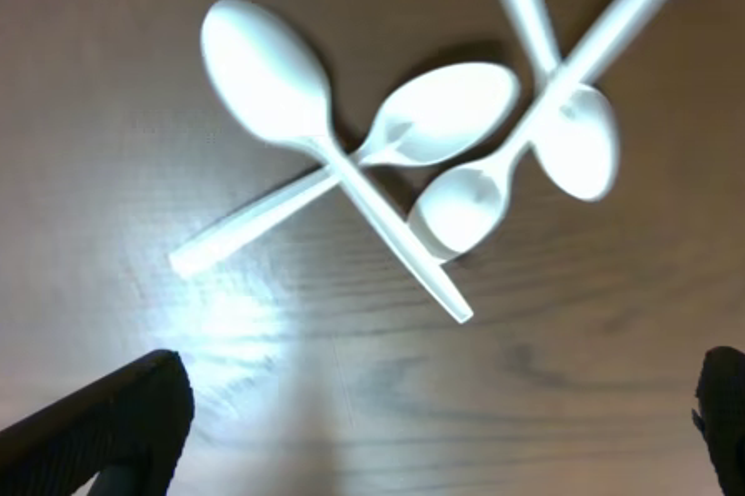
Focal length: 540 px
**How far laterally do the gripper fingers have to travel to be aligned with the white spoon @ (462, 205), in inches?**
right by 0.5 in

**How far off is the white spoon @ (462, 205) from whoever took this picture?
A. 2.7 in
B. 9.9 in
C. 5.2 in
D. 18.8 in**
B

